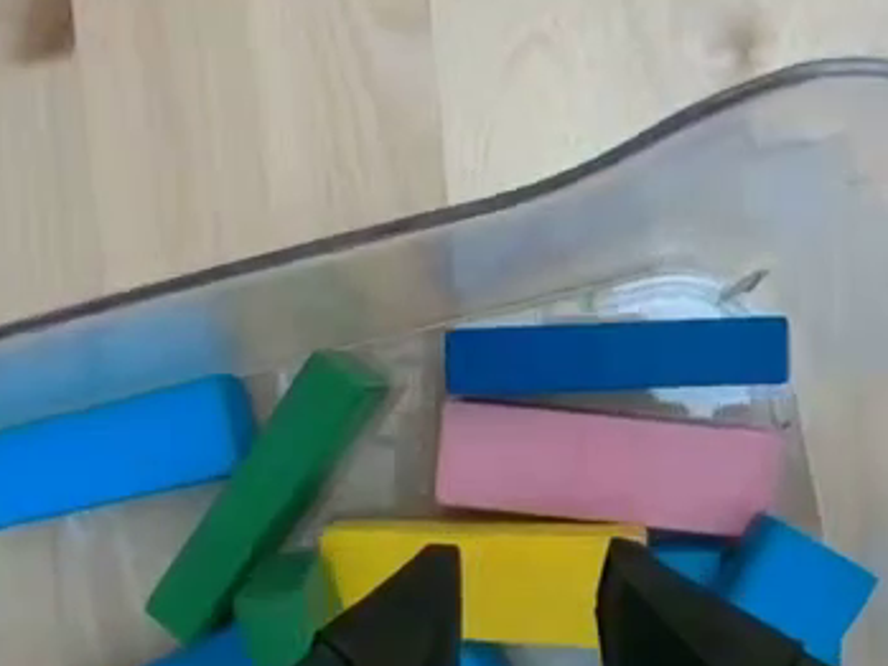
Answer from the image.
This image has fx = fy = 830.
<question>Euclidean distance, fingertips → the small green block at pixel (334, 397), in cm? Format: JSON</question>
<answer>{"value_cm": 9.4}</answer>
